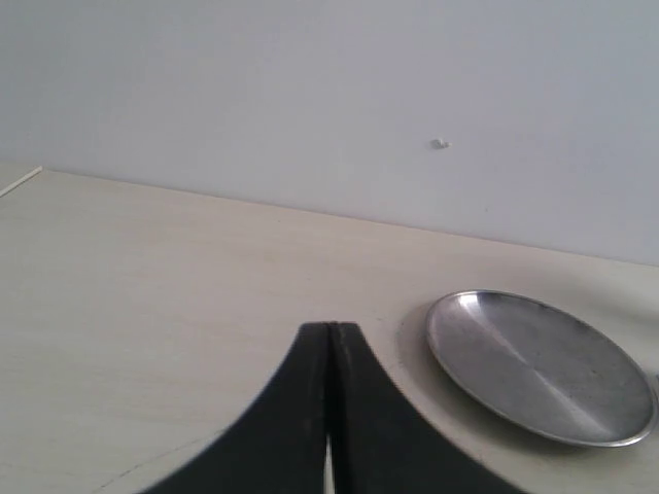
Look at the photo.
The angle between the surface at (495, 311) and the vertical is 72 degrees.
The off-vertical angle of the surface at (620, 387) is 73 degrees.
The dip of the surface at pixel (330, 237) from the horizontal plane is 0 degrees.
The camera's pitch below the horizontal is 28 degrees.
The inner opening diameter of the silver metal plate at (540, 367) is 18.2 centimeters.
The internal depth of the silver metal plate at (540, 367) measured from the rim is 1.5 centimeters.
